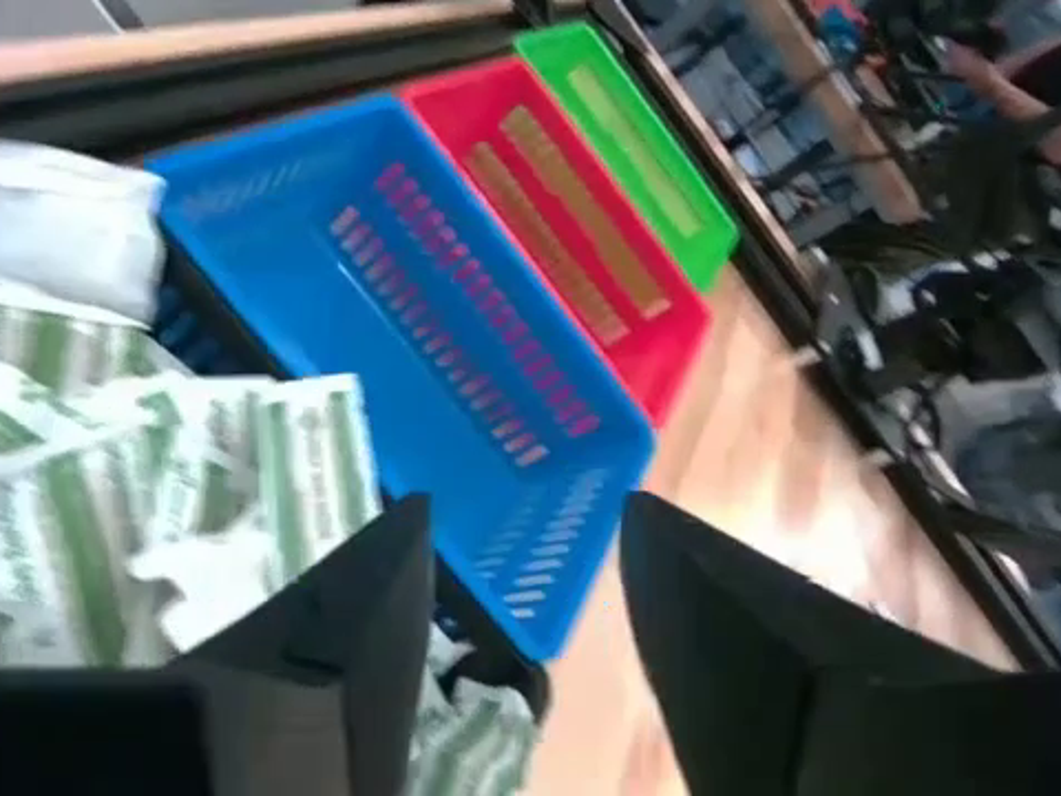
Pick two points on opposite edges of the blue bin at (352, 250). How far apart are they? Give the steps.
True span ≈ 15.2 cm
Edge pixels: (252, 131), (607, 549)
Span in the image = √((607 - 252)² + (549 - 131)²) = 548 px
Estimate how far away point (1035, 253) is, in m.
0.519
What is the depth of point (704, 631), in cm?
7.8
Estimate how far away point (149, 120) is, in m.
0.218
